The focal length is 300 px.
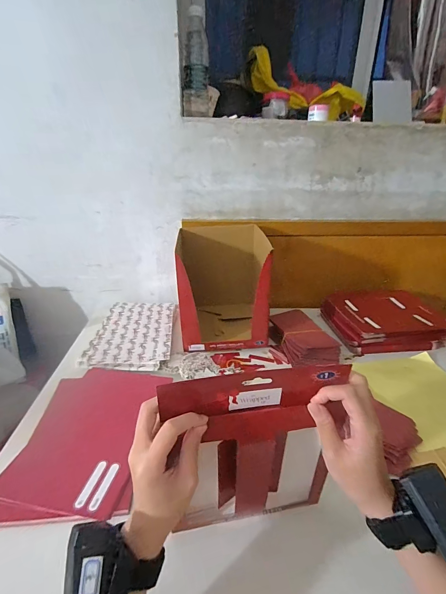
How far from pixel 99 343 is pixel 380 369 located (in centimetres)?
71.0

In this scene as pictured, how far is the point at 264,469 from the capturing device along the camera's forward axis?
0.335m

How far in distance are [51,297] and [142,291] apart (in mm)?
287

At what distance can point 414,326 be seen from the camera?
74.4cm

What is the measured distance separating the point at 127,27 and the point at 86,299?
0.673 metres

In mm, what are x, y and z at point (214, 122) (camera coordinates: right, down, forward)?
(-20, -430, 734)

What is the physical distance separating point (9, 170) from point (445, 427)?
1.161 m

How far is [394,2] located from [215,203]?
1.165 m

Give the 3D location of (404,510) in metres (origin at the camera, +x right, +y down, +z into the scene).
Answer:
(0.153, 0.181, 0.252)

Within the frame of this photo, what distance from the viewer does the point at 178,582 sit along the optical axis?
366mm

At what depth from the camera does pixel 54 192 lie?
75.3 centimetres

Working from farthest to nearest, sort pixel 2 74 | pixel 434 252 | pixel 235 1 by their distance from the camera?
pixel 235 1 → pixel 434 252 → pixel 2 74

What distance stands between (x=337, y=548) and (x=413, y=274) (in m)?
0.904

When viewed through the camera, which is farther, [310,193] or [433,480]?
[310,193]

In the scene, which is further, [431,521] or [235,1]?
[235,1]

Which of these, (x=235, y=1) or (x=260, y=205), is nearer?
(x=260, y=205)

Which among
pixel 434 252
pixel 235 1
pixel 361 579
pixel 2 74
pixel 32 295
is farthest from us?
pixel 235 1

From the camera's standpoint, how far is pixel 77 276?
86.2 centimetres

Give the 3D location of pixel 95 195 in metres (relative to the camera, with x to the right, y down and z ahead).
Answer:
(-0.329, -0.262, 0.771)

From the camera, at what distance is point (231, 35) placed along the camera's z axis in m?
1.226

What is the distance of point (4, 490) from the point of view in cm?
40.4

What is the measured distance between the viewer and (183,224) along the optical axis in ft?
2.655

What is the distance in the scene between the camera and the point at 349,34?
125.7 cm
